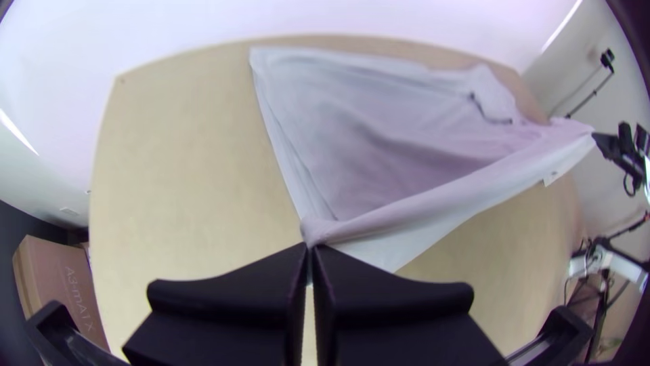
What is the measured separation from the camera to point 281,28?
14.07 inches

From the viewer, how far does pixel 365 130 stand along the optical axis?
0.299 metres

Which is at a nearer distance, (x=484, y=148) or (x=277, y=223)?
(x=277, y=223)

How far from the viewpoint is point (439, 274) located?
0.796ft

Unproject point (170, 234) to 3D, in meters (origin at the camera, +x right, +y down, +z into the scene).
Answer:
(-0.153, 0.054, 0.220)

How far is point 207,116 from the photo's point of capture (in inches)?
10.97

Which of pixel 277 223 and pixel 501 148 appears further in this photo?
pixel 501 148

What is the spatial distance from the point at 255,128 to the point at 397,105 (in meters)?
0.217

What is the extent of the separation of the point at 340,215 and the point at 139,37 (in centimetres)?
43.1

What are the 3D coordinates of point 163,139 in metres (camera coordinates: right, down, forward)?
(-0.191, -0.060, 0.258)

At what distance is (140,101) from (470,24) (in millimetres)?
760

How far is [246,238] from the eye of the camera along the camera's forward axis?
23.2cm

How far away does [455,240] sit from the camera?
261mm

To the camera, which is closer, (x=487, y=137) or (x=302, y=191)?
(x=302, y=191)

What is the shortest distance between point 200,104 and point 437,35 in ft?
1.828

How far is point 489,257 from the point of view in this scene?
25.9cm

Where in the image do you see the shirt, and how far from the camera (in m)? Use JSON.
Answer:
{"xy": [379, 136], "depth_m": 0.294}

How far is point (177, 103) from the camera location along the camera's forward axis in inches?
11.04
